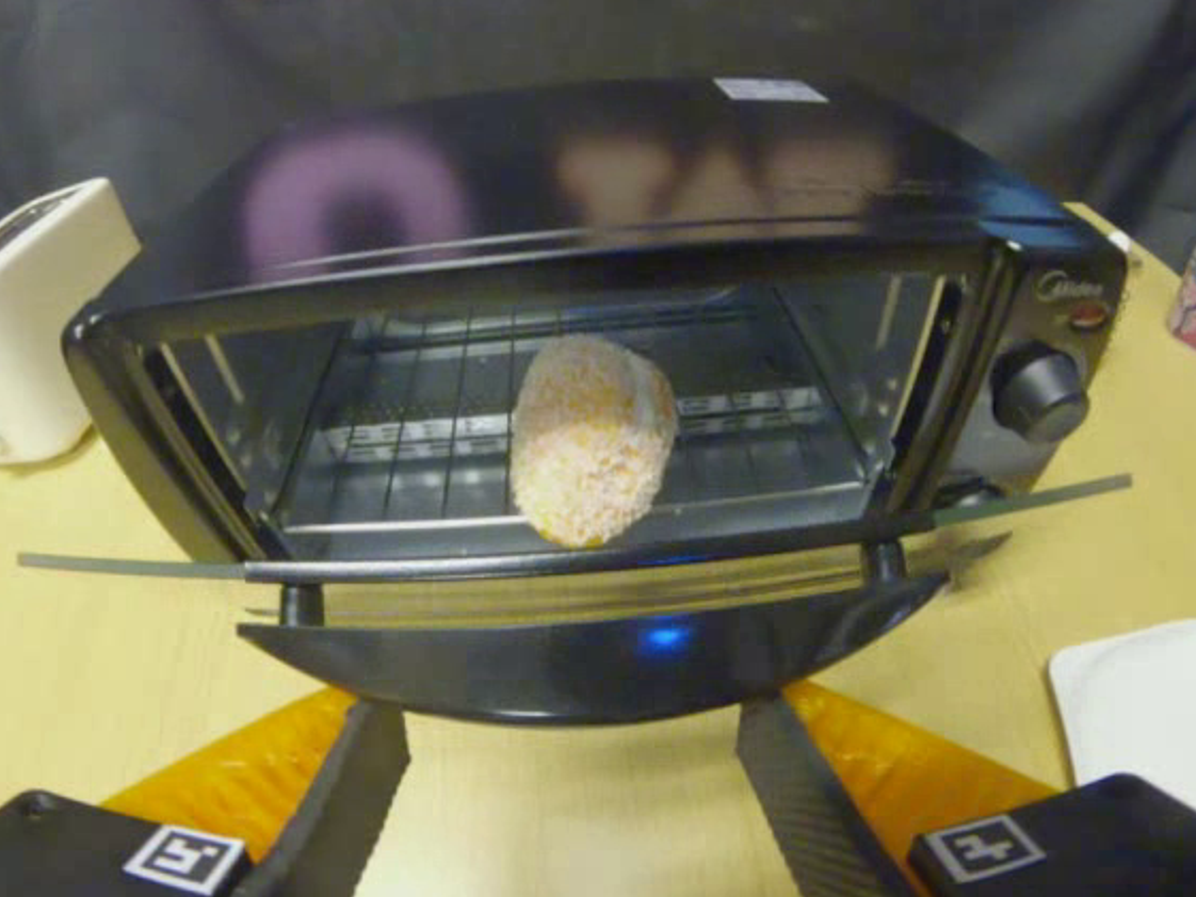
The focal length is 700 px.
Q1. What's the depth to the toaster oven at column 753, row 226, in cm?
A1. 17.5 centimetres

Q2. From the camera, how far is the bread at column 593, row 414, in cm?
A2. 22.8 centimetres

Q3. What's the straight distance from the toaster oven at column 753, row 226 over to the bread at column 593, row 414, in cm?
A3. 8.8 centimetres

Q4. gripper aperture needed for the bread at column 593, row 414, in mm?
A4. 54 millimetres

